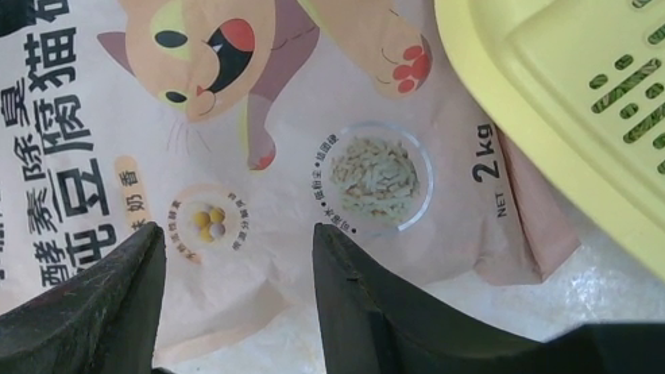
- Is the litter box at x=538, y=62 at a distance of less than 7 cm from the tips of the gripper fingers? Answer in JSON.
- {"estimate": false}
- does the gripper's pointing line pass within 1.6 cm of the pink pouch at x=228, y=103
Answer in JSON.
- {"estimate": false}
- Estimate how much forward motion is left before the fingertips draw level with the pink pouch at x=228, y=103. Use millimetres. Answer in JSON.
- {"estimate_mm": 88}
